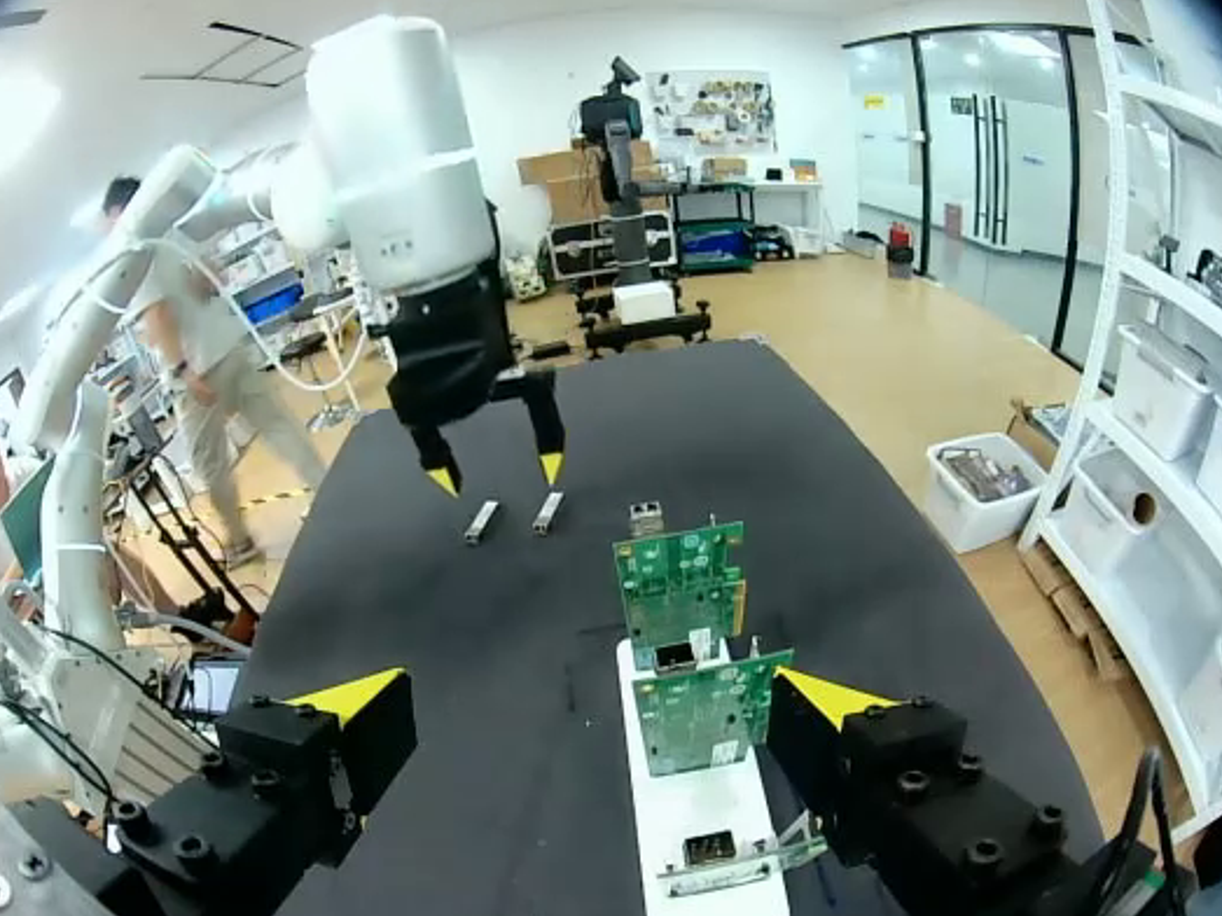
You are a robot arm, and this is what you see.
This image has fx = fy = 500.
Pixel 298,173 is 37 cm above the tabletop.
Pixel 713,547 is 13 cm above the tabletop.
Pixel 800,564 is 0 cm above the tabletop.
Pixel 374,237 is 30 cm above the tabletop.
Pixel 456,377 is 19 cm above the tabletop.
